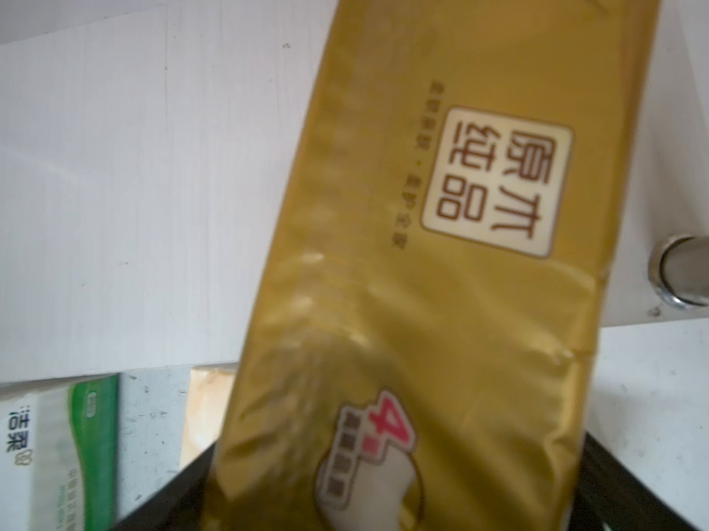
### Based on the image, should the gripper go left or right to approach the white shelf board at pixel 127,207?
Left

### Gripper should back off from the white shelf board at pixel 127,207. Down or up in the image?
Down

